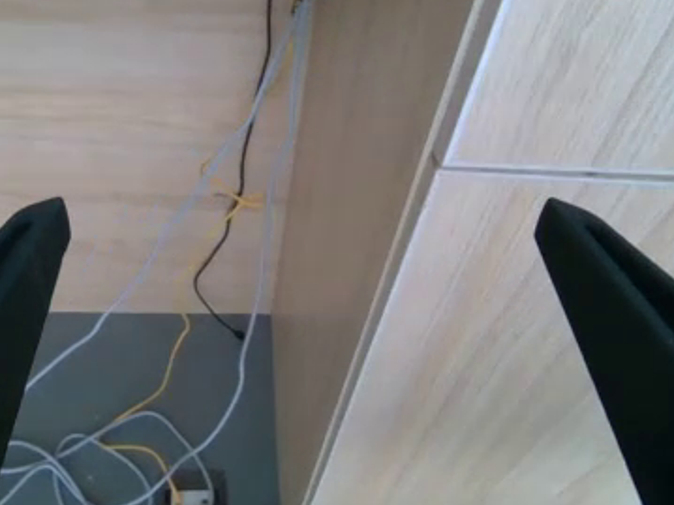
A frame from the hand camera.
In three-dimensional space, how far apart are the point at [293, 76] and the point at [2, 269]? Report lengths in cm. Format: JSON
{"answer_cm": 72.1}
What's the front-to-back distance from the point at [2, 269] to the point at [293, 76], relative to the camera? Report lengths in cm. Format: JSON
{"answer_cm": 68.5}
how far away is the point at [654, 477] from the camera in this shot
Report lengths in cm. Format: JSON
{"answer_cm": 10.1}
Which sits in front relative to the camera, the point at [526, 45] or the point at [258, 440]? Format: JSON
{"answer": "point at [526, 45]"}
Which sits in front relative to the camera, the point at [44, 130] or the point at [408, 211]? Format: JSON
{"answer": "point at [408, 211]"}
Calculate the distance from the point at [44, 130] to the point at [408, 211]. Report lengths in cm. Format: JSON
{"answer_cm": 61.8}
